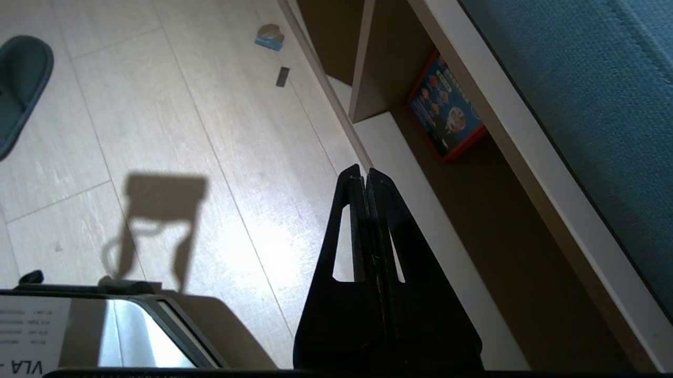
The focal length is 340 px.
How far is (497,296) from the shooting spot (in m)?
0.568

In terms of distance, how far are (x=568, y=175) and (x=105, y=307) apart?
45.6cm

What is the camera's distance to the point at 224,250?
0.635 meters

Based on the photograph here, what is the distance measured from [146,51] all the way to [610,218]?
32.77 inches

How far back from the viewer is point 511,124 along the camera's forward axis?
242mm

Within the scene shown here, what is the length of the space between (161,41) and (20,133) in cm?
32.9

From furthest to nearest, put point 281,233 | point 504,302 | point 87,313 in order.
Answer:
point 281,233 → point 504,302 → point 87,313

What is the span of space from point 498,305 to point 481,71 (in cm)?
44.9

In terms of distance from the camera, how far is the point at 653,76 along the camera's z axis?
16.6 centimetres

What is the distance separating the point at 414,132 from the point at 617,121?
43.4 cm

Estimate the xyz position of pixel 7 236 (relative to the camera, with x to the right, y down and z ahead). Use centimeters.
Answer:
(-61.1, 8.6, 61.8)

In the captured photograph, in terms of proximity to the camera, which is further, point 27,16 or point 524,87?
point 27,16

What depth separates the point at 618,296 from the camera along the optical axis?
217mm

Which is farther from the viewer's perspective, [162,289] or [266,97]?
[266,97]

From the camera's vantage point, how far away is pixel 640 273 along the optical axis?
0.728ft

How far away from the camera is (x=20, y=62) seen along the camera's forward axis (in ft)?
2.233

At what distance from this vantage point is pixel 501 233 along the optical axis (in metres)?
0.587

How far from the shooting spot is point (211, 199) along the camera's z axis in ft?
2.150

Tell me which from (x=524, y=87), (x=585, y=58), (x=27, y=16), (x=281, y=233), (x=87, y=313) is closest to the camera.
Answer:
(x=585, y=58)

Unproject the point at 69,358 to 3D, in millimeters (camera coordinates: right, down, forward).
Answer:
(-287, 179, 357)

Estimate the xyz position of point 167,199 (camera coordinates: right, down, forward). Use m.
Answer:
(-0.331, 0.018, 0.651)

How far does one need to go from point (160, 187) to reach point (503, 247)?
0.641m
